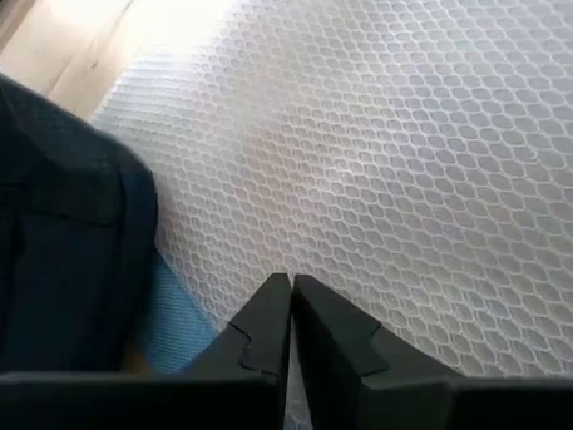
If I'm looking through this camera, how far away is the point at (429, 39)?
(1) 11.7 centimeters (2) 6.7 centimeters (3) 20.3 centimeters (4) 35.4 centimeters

1

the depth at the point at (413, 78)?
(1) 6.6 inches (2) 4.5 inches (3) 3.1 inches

2

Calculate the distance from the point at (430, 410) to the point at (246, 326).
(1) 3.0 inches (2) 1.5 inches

2

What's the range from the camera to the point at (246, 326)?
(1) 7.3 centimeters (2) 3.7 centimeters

1

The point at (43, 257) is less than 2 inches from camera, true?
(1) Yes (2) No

2

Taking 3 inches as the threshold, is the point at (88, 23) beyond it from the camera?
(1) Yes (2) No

1

